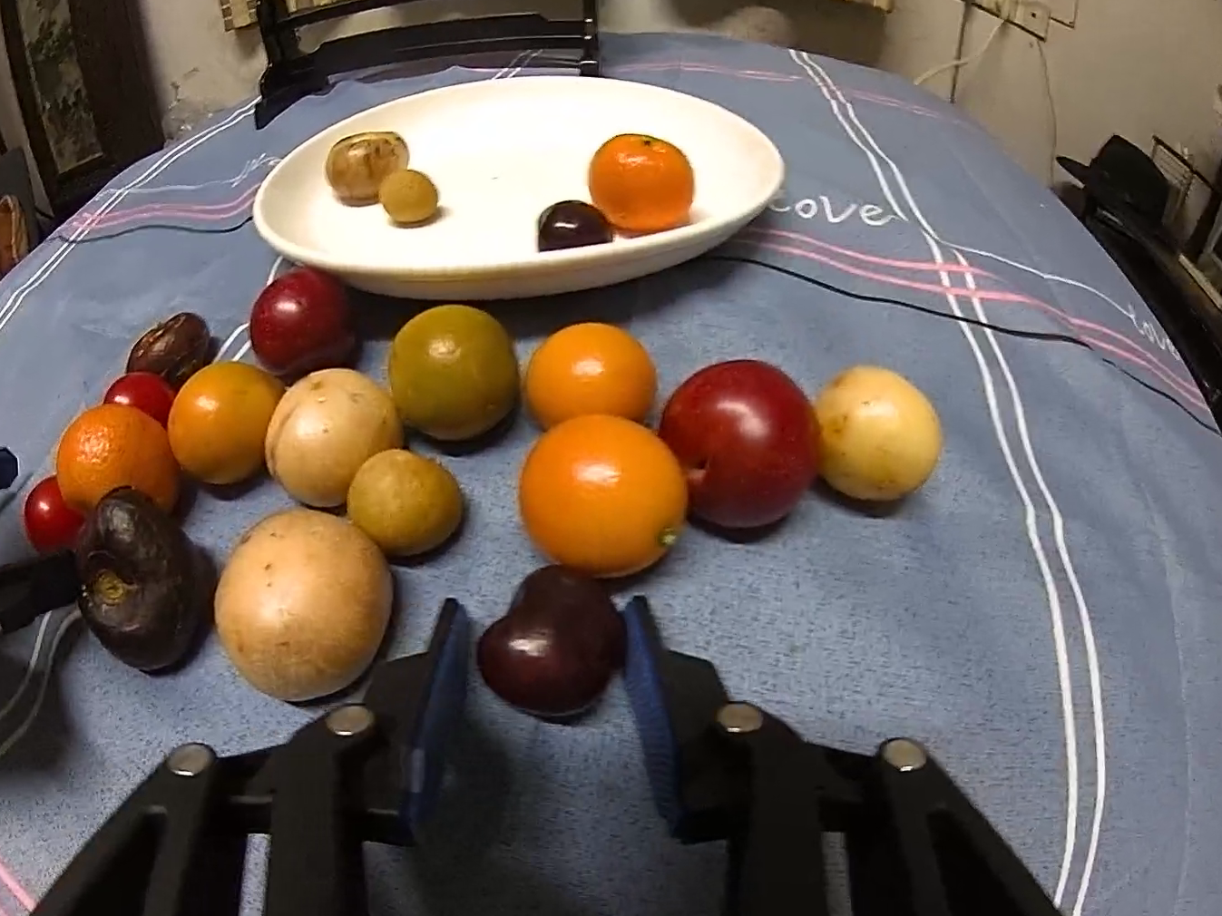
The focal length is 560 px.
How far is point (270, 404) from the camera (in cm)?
15.3
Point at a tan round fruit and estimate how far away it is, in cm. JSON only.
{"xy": [305, 591], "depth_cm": 10.7}
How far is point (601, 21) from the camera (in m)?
0.855
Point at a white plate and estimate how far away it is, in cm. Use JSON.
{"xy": [506, 149], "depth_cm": 28.9}
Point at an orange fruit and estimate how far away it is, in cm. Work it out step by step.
Pixel: (601, 489)
Opposite edges: (519, 495), (686, 495)
Size in pixels = 686 - 519 = 167 px
True size: about 3.7 cm
Depth = focal length * true size / size in pixels = 560 * 3.7 / 167 = 12.4 cm
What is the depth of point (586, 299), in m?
0.198
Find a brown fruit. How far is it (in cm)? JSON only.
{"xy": [173, 349], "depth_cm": 18.2}
